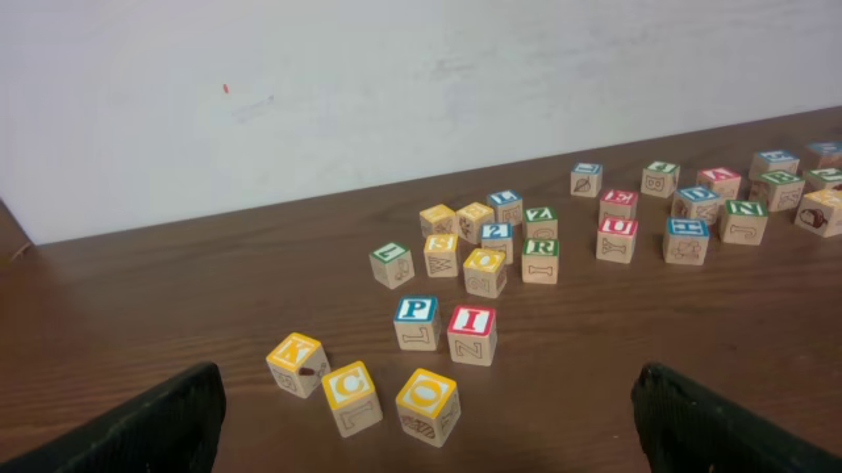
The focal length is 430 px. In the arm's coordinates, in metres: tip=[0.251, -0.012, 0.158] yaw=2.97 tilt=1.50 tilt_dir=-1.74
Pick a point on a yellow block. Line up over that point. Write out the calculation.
Yellow block: at (346, 382)
Going straight down, the gripper lands: below the picture
Gap right in the picture ≈ -0.068 m
Gap up in the picture ≈ 0.127 m
Picture right, in the arm's axes = (cos(yaw), sin(yaw)) = (cos(2.97), sin(2.97)) = (-0.985, 0.171)
Picture up, in the arm's axes = (-sin(yaw), cos(yaw)) = (-0.171, -0.985)
Move = gap right × picture right + gap up × picture up = -0.068 × (-0.985, 0.171) + 0.127 × (-0.171, -0.985) = (0.045, -0.137) m
New position = tip + move = (0.251, -0.012) + (0.045, -0.137) = (0.296, -0.149) m
Distance to move = √(0.045² + (-0.137)²) = 0.144 m
Lined up before moving (within 0.02 m)? 0.144 ≥ 0.02, so no
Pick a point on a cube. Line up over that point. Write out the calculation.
Cube: at (428, 396)
Going straight down, the gripper lands: below the picture
Gap right in the picture ≈ -0.014 m
Gap up in the picture ≈ 0.112 m
Picture right, in the arm's axes = (cos(yaw), sin(yaw)) = (cos(2.97), sin(2.97)) = (-0.985, 0.171)
Picture up, in the arm's axes = (-sin(yaw), cos(yaw)) = (-0.171, -0.985)
Move = gap right × picture right + gap up × picture up = -0.014 × (-0.985, 0.171) + 0.112 × (-0.171, -0.985) = (-0.005, -0.113) m
New position = tip + move = (0.251, -0.012) + (-0.005, -0.113) = (0.246, -0.125) m
Distance to move = √((-0.005)² + (-0.113)²) = 0.113 m
Lined up before moving (within 0.02 m)? 0.113 ≥ 0.02, so no
